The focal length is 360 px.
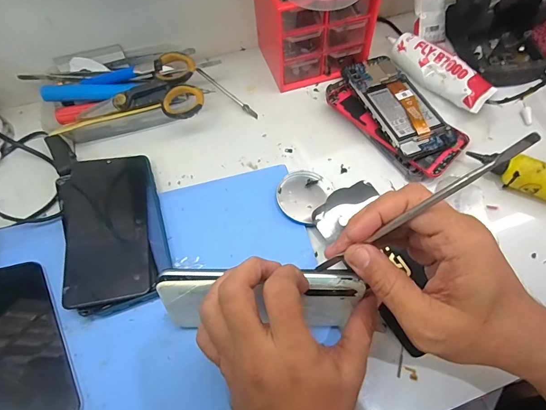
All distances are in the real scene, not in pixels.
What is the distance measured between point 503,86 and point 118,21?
494mm

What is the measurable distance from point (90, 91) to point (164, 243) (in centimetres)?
21.1

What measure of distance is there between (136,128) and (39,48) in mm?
141

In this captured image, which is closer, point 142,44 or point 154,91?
point 154,91

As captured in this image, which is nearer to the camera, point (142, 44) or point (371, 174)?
point (371, 174)

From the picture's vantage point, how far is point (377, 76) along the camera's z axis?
449mm

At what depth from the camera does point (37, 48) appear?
43.6cm

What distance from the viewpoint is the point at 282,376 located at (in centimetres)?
22.1

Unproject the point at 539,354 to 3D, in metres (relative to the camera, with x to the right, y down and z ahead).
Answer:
(0.156, 0.087, 0.205)

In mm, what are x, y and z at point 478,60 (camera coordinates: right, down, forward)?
(283, -199, 474)

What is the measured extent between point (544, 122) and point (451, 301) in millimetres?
360

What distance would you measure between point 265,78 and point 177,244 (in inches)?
10.07

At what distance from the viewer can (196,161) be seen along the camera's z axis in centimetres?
42.8

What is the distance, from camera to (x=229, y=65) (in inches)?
19.80

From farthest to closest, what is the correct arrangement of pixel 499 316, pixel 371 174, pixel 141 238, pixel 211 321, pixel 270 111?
pixel 270 111 > pixel 371 174 > pixel 141 238 > pixel 211 321 > pixel 499 316

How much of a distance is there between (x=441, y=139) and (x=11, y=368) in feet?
1.465

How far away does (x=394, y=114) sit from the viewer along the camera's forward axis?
41.3 centimetres

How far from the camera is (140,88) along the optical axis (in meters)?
0.407

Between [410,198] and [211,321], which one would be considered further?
[211,321]

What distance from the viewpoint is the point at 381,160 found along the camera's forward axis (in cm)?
41.4

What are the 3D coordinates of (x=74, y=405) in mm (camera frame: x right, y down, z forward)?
(-155, 157, 302)

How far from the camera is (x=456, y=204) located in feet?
1.251

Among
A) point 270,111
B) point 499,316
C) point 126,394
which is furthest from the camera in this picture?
point 270,111
